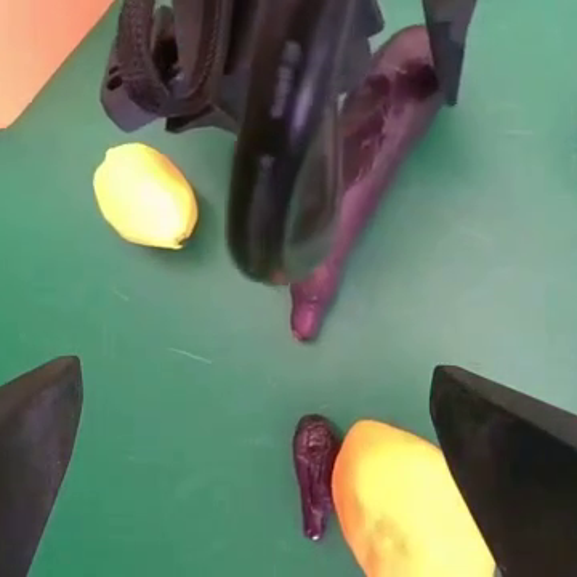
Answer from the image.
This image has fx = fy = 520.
If the camera photo were rotated 180 degrees, which side of the yellow lemon-like fruit @ <141, 186> would the small dark purple eggplant @ <316, 441> appear on: right or left?
Left.
Would nudging the small dark purple eggplant @ <316, 441> leftward in the camera's view give it more room from the yellow lemon-like fruit @ <141, 186>?
No.
